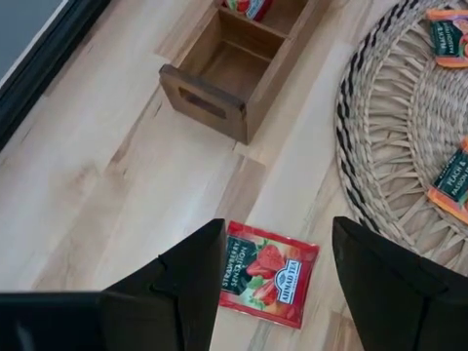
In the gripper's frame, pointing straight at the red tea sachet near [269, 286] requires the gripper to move down.
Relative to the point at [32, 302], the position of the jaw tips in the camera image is higher.
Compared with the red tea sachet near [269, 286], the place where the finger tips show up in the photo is higher.
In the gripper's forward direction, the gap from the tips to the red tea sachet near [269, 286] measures 10.5 centimeters.
